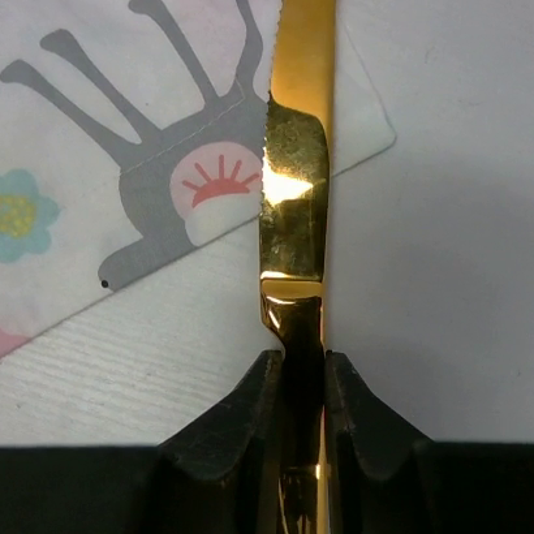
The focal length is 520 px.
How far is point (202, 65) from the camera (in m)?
0.140
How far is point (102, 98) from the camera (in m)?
0.140
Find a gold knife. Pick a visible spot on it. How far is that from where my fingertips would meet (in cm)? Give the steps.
Where the fingertips would meet: at (303, 361), depth ≈ 14.9 cm
Gold knife: at (300, 119), depth ≈ 14.0 cm
Ahead = object depth - fingertip depth = 14.0 - 14.9 = -0.9 cm
Right of the fingertips ≈ -0.1 cm
Down from the fingertips ≈ -6.7 cm
Total distance = √(ahead² + right² + down²) = √((-0.9)² + (-0.1)² + (-6.7)²) = 6.8 cm
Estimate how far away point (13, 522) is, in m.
0.031
